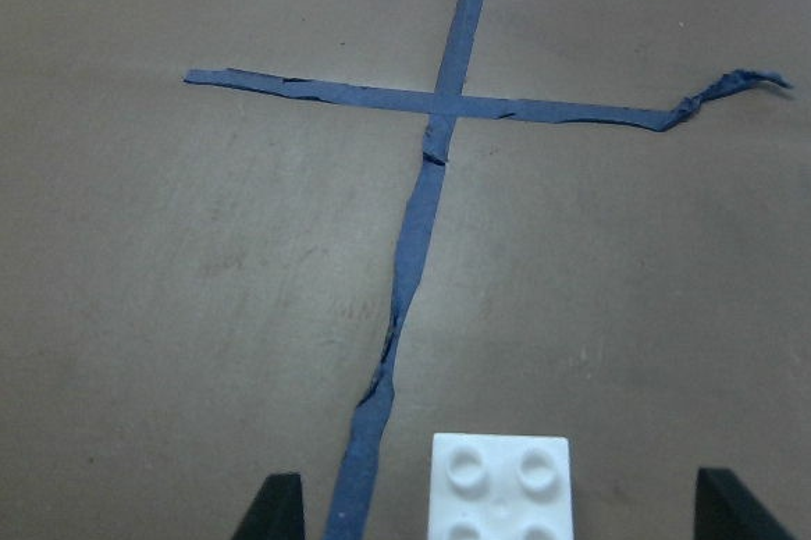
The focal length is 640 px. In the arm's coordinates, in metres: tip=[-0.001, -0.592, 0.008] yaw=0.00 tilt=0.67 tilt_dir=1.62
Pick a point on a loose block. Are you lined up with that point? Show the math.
Loose block: at (501, 512)
Spot straight below the gripper: (496, 492)
Offset right in the picture ≈ 0.001 m
Offset up in the picture ≈ -0.008 m
Picture right, in the arm's axes = (cos(yaw), sin(yaw)) = (cos(0.00), sin(0.00)) = (1.000, 0.000)
Picture up, in the arm's axes = (-sin(yaw), cos(yaw)) = (0.000, 1.000)
Move = offset right × picture right + offset up × picture up = 0.001 × (1.000, 0.000) + (-0.008) × (0.000, 1.000) = (0.001, -0.008) m
New position = tip + move = (-0.001, -0.592) + (0.001, -0.008) = (0.000, -0.600) m
Length of the move = √(0.001² + (-0.008)²) = 0.008 m
Lined up (within 0.02 m)? 0.008 < 0.02, so yes
